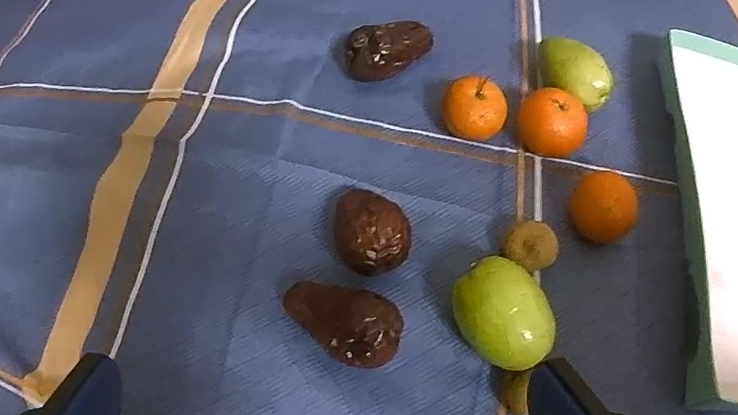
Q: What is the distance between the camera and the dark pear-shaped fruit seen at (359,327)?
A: Around 19.3 cm.
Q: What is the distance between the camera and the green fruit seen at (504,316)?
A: Around 18.0 cm.
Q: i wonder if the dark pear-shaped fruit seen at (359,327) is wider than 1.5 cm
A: Yes.
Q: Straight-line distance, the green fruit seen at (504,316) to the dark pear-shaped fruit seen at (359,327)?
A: Around 5.9 cm.
